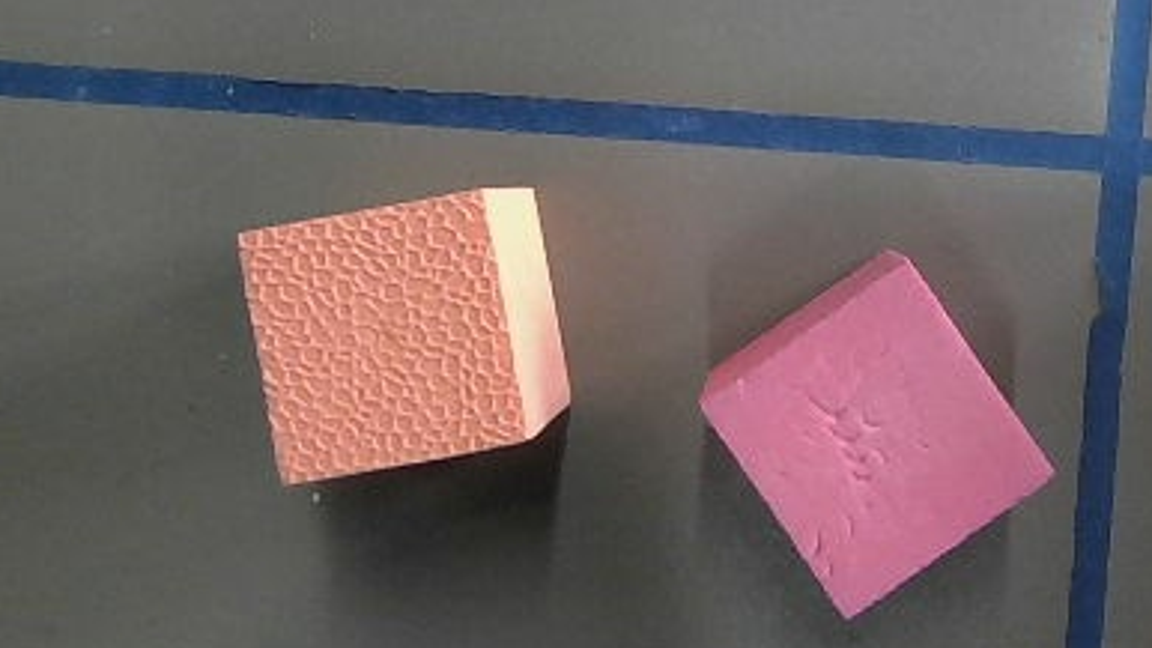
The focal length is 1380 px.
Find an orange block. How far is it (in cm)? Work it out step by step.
Pixel: (410, 341)
Opposite edges: (383, 206), (429, 459)
Span in the image = sqrt((429 - 383)^2 + (459 - 206)^2) = 257 px
True span ≈ 6.0 cm
Depth = focal length * true span / span in the image = 1380 * 6.0 / 257 = 32.2 cm
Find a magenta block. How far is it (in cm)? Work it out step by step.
Pixel: (861, 416)
Opposite edges: (769, 502), (978, 359)
Span in the image = sqrt((978 - 769)^2 + (502 - 359)^2) = 253 px
True span ≈ 5.9 cm
Depth = focal length * true span / span in the image = 1380 * 5.9 / 253 = 32.2 cm
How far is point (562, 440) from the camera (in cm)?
38.0
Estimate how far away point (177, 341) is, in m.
0.382
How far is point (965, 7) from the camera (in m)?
0.375
